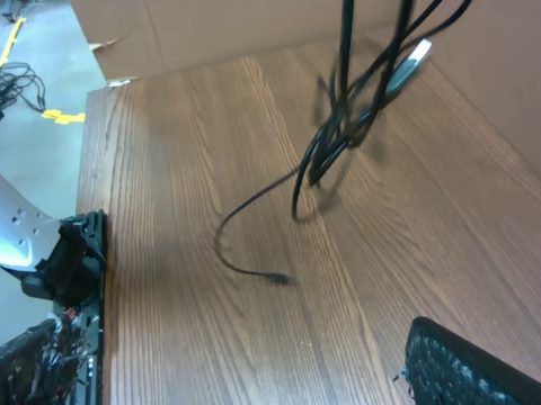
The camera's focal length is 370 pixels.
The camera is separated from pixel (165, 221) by 632 millimeters.
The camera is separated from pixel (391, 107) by 776 millimeters.
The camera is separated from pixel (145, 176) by 698 millimeters.
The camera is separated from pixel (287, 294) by 542 millimeters.
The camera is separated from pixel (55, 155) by 2094 millimeters.
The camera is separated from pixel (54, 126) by 2266 millimeters.
